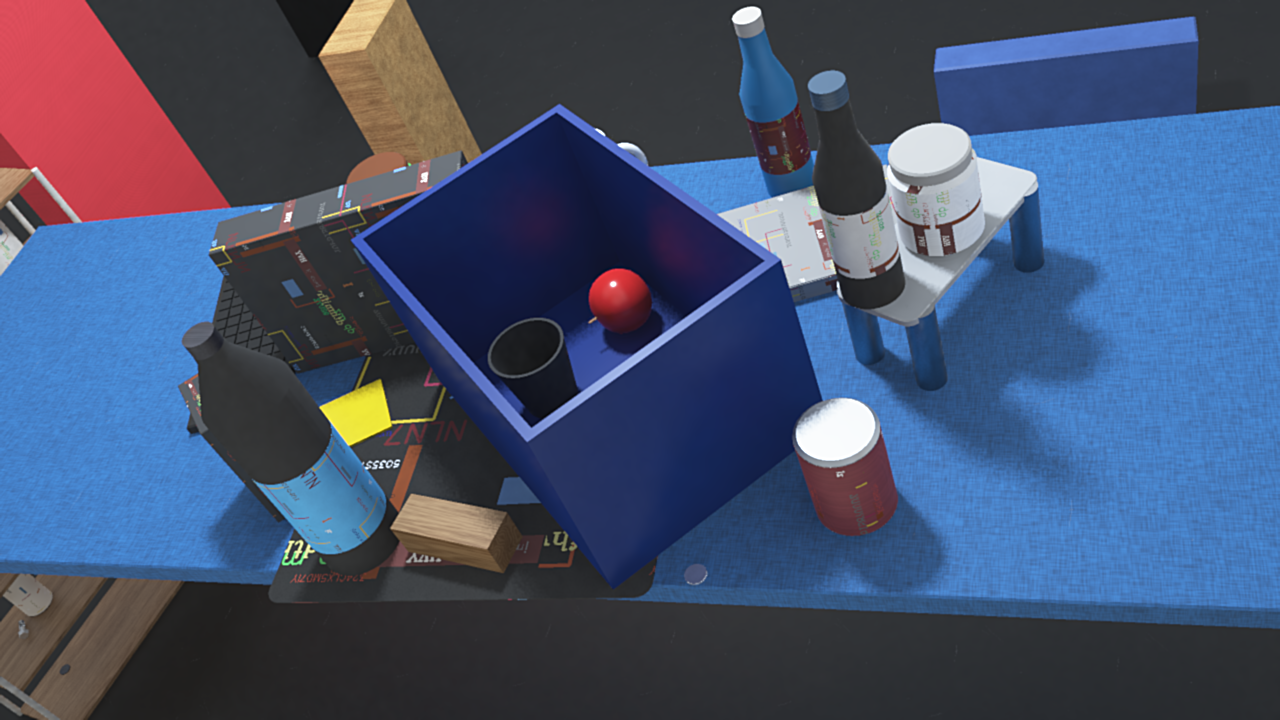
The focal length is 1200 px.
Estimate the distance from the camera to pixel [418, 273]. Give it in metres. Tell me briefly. 1.26 meters, roughly.
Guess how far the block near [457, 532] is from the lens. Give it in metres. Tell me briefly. About 1.14 meters from the camera.
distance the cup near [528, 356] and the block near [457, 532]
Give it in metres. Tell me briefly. Roughly 0.22 meters.
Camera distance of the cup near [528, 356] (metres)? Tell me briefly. Around 1.28 meters.
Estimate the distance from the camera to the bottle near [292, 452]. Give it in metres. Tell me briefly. 1.08 meters from the camera.
